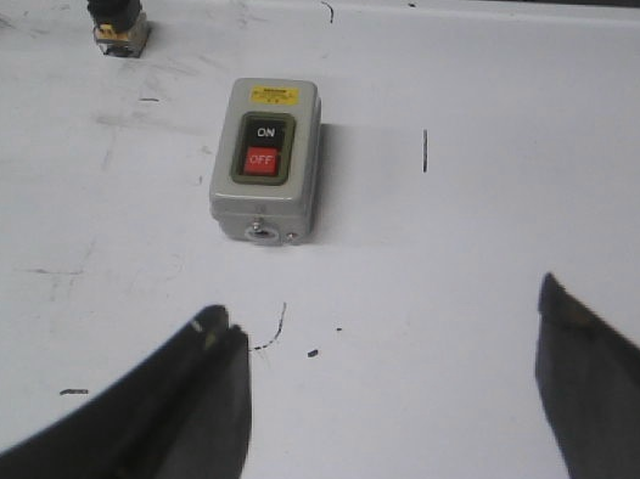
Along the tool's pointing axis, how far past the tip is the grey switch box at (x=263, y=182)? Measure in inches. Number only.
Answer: 8.8
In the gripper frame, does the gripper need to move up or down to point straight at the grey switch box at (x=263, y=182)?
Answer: down
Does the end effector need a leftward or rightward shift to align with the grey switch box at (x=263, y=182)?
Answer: left
